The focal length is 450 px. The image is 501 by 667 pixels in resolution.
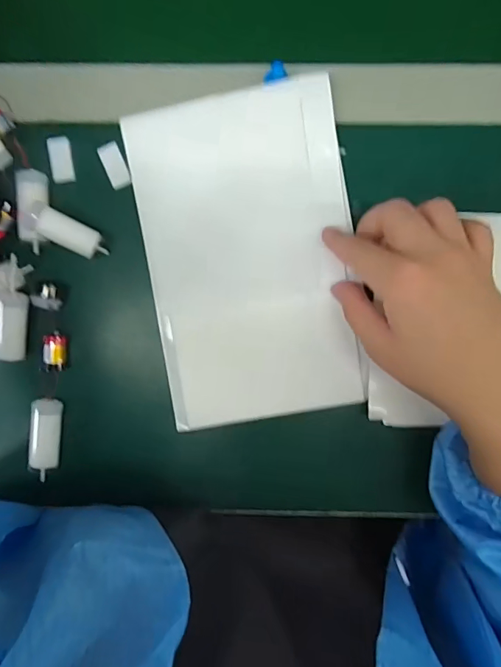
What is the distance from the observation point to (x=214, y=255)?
34.0cm

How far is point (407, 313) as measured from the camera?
252 mm

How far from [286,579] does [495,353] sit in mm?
184

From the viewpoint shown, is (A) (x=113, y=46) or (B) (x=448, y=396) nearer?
(B) (x=448, y=396)

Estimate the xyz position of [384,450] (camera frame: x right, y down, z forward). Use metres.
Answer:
(0.111, 0.097, 0.369)

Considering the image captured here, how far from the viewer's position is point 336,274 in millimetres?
330

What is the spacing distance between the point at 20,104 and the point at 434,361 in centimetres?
33.4

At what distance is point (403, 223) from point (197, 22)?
461mm

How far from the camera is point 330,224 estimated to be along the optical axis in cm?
32.8

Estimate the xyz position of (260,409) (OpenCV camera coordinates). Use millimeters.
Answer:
(8, 59, 345)

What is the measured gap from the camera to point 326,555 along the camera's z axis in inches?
12.63

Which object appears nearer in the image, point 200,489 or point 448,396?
point 448,396

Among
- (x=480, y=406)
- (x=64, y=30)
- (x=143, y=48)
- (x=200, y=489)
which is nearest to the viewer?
(x=480, y=406)

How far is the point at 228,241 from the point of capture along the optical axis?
33.9 centimetres

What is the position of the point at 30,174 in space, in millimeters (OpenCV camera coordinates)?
(-159, -115, 322)

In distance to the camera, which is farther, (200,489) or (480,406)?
(200,489)

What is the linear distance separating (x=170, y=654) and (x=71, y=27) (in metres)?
0.584

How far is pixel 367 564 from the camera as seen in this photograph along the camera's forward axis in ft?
1.059

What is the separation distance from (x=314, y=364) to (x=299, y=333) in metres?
0.027

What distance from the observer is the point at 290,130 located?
1.048 feet

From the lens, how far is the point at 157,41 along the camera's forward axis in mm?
553

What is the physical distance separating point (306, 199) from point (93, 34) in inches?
14.95

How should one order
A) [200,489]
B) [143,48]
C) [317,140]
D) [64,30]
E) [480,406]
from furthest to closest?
[143,48], [64,30], [200,489], [317,140], [480,406]
